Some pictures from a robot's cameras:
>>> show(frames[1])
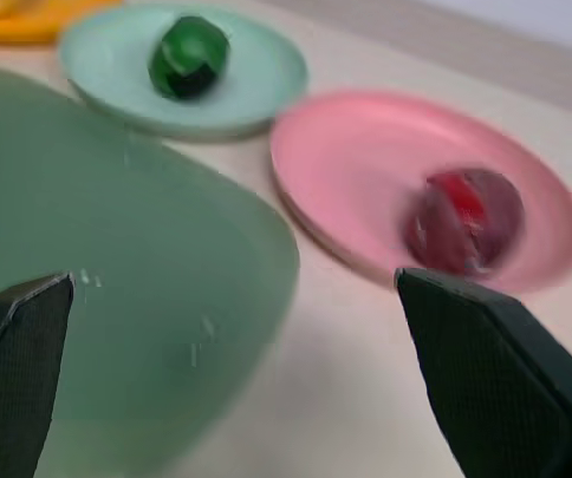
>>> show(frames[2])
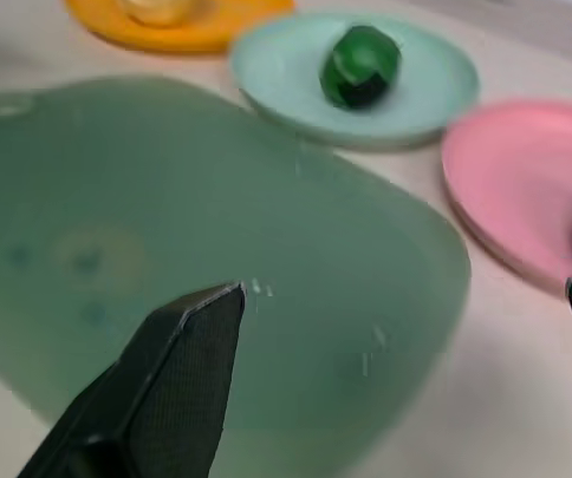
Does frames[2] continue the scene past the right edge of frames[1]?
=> no
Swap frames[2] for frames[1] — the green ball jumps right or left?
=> left
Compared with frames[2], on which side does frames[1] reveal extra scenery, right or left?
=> right
